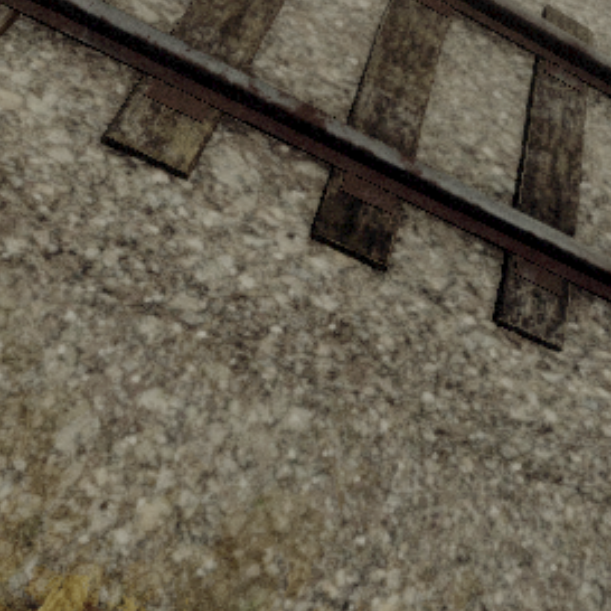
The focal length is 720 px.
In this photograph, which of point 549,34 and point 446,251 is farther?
point 549,34

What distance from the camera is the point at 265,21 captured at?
3.62m

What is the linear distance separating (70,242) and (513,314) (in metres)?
2.04

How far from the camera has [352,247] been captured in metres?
3.30

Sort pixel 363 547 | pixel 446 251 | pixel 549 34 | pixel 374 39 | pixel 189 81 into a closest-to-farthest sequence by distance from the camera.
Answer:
pixel 363 547 < pixel 189 81 < pixel 446 251 < pixel 374 39 < pixel 549 34

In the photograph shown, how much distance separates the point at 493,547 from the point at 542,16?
3.35 metres

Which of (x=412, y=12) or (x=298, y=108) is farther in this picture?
(x=412, y=12)

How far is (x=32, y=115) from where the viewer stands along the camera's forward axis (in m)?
3.07

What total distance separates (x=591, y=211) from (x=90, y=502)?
2.98 meters

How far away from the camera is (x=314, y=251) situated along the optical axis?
3289mm

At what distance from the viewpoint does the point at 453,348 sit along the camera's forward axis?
11.1ft

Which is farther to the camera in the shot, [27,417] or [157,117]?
[157,117]

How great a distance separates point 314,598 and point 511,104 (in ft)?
9.37

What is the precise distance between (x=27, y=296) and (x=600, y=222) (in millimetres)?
3008

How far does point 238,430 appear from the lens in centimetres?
306

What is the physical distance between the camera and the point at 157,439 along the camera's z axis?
2947 mm

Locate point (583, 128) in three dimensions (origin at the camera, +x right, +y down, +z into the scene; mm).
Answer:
(1724, -1097, 4166)

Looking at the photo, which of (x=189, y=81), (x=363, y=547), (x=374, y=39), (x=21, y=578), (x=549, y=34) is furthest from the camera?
(x=549, y=34)

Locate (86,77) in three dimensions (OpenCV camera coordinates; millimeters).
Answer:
(-974, -1042, 3221)

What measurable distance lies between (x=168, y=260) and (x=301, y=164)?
31.7 inches

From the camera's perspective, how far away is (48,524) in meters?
2.76

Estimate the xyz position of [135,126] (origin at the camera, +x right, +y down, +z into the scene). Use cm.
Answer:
(-73, -80, 315)

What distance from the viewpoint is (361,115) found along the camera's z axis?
3606mm
